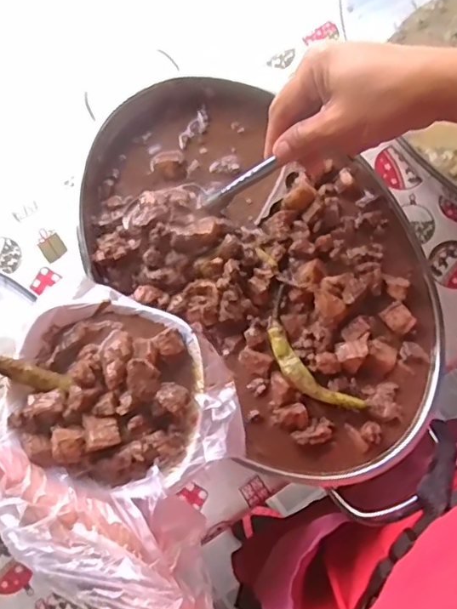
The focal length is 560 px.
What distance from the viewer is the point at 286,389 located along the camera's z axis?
40.4 cm

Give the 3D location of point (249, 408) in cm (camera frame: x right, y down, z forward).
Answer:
(1.5, 7.5, 40.7)

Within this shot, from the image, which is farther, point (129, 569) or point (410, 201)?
point (410, 201)

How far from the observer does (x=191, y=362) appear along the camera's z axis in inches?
13.32

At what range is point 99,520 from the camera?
0.933 ft

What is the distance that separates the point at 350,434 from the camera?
40.2cm

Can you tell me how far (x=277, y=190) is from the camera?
0.446m

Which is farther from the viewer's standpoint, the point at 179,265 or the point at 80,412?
the point at 179,265

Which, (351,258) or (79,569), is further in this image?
(351,258)

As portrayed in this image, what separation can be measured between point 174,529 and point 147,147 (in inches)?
11.74

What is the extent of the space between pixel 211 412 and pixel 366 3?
360 millimetres

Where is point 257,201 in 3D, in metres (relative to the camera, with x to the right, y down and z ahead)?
(0.023, -0.083, 0.452)

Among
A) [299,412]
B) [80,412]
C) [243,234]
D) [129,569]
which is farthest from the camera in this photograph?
[243,234]

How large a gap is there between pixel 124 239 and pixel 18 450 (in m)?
0.178

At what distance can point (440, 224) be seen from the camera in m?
0.481

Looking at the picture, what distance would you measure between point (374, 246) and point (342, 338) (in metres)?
0.077

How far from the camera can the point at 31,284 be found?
473 millimetres

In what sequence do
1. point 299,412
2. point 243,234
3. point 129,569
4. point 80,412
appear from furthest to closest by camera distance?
point 243,234 → point 299,412 → point 80,412 → point 129,569

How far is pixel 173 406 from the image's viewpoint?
31.1 centimetres

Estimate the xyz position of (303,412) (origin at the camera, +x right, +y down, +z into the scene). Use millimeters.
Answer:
(53, 76, 398)

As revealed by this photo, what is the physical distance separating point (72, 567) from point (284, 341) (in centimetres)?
20.6

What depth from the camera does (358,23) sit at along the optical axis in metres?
0.459

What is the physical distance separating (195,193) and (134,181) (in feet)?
0.194
